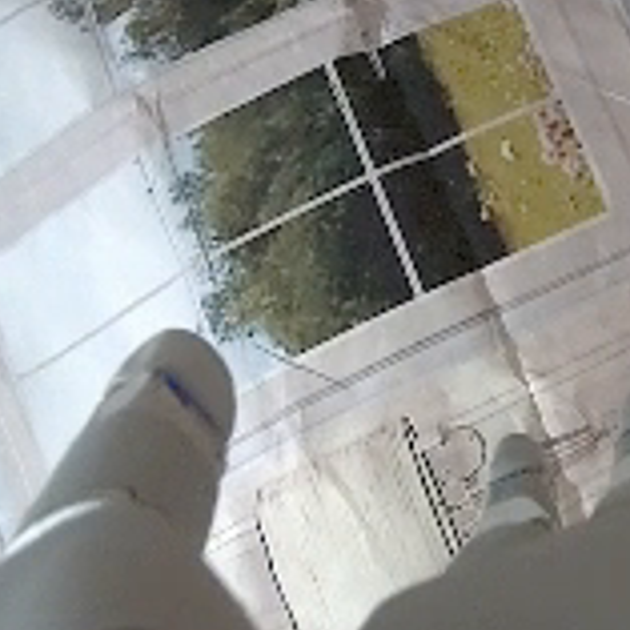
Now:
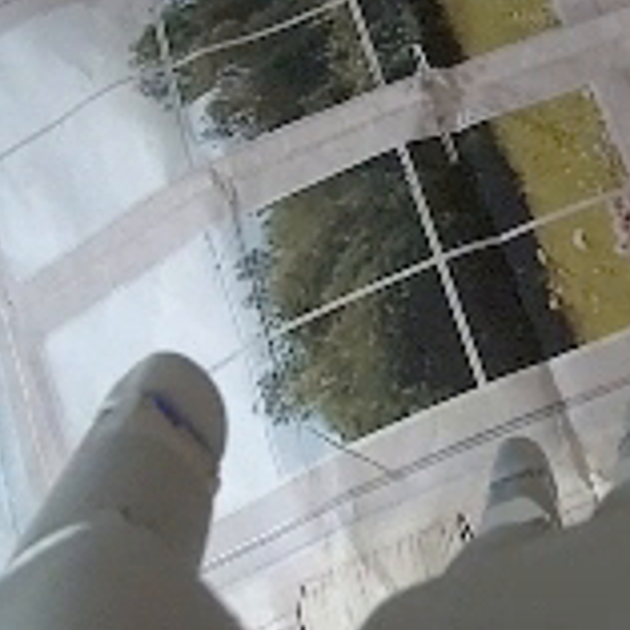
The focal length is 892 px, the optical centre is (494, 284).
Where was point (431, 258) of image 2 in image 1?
[364, 175]
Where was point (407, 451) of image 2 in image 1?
[351, 361]
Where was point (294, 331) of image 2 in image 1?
[234, 251]
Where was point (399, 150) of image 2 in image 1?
[326, 68]
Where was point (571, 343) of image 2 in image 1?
[503, 251]
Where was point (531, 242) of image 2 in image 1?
[461, 155]
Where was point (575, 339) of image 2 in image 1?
[506, 247]
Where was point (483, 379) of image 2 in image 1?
[420, 289]
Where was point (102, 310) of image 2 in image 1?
[35, 239]
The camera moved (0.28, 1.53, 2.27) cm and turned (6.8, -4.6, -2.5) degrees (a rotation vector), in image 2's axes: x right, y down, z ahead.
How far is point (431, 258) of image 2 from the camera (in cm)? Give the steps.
In image 1: (364, 175)
Lens distortion: small, but non-square pixels can throw off triangulation
Depth by eye ≈ 52.6 cm
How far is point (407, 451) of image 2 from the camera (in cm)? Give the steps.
In image 1: (351, 361)
Lens distortion: small, but non-square pixels can throw off triangulation
Depth by eye ≈ 49.9 cm
